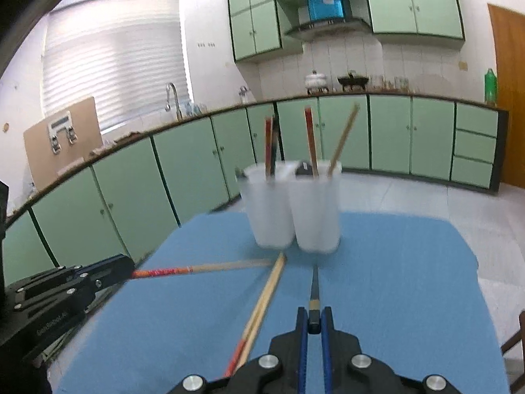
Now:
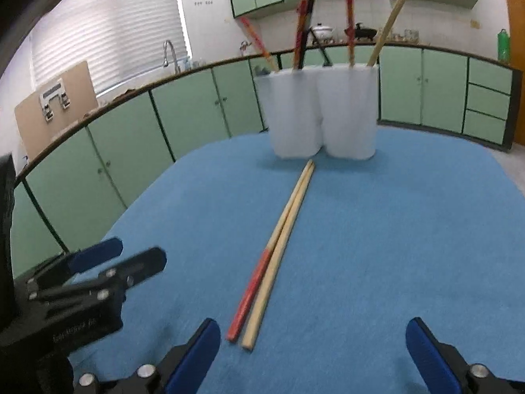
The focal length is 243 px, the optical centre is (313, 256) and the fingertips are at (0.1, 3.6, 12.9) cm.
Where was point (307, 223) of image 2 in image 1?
[272, 320]
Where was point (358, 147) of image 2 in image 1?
[323, 242]
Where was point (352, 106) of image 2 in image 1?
[316, 211]
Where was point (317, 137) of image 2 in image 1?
[290, 231]
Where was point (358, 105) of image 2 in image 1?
[320, 210]
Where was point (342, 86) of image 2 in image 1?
[307, 196]
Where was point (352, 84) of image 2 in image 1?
[316, 194]
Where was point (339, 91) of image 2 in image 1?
[305, 199]
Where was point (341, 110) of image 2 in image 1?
[307, 214]
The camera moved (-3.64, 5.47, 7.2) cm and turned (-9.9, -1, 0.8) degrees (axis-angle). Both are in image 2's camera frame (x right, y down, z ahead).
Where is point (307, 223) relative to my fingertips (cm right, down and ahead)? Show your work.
Same point in image 1: (272, 320)
Lens distortion: small
With the camera's turn undone = (272, 320) rotated by (9.9, 1, -0.8) degrees = (278, 277)
Shift in y = 277 - 223 = 54 px
Pixels from centre = 277 - 256 = 21 px
Depth = (focal length * move down - pixels from centre * move ahead) / shift = (243 * 5.47 - 21 * 7.2) / 54 = (1329.21 - 151.2) / 54 = 1178.01 / 54 = 21.8 cm
Right of the camera = (x - centre x) * depth / focal length = (307 - 313) * 21.8 / 243 = -0.5 cm
Down from the camera = (y - centre y) * depth / focal length = (223 - 256) * 21.8 / 243 = -3.0 cm
From the fingertips = (right, down, depth) - fingertips = (-0.5, -3.0, 21.8) - (0.1, 3.6, 12.9) = (-0.6, -6.6, 8.9) cm
Between the fingers? no
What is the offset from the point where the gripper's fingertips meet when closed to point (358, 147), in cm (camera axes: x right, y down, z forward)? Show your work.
Same point in image 1: (323, 242)
Lens distortion: too large to triangulate
Estimated depth ~ 27.7 cm
Right of the camera ~ 5.6 cm
Down from the camera ~ -13.6 cm
From the fingertips = (right, down, depth) - fingertips = (5.6, -13.6, 27.7) - (0.1, 3.6, 12.9) = (5.5, -17.2, 14.8) cm
Between the fingers? no
